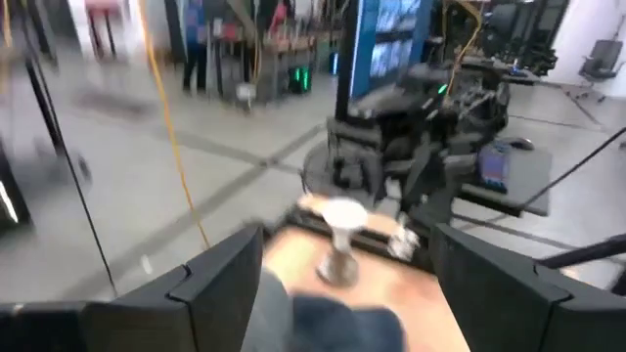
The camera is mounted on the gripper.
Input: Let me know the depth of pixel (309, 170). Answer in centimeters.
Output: Close to 238.5 centimeters.
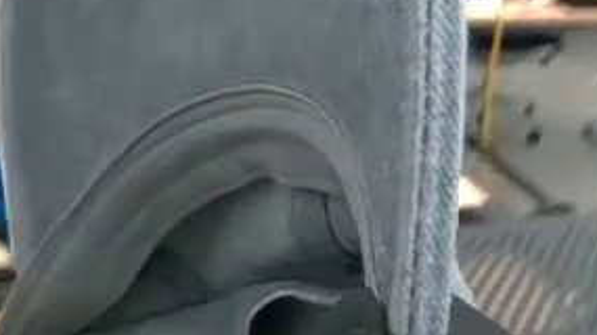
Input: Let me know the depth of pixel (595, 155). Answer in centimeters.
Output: Close to 323.4 centimeters.
